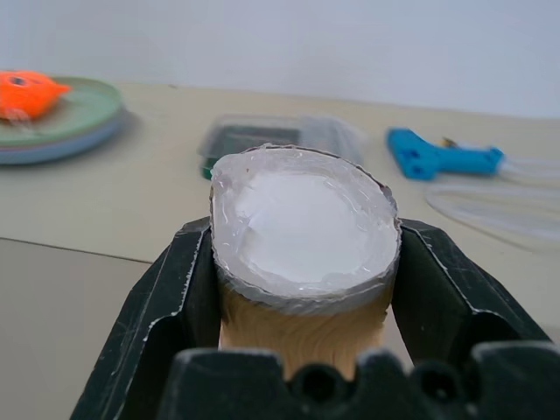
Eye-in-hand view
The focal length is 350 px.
Q: The paper cup near <302, 253> is how far from the camera?
A: Around 0.079 m.
Q: What depth would a depth sensor at the camera report for point <493, 167>?
A: Roughly 0.376 m from the viewpoint.
Q: How far from the camera would you say point <393, 155> is?
A: Roughly 0.416 m from the viewpoint.
Q: Tell which is farther away: point <418, 201> or point <424, 228>.
A: Point <418, 201> sits farther back.
Q: Point <288, 226> closer than point <388, 170>?
A: Yes
Q: Does point <327, 358> fall at a range of less than 0.1 m from the camera?
A: Yes
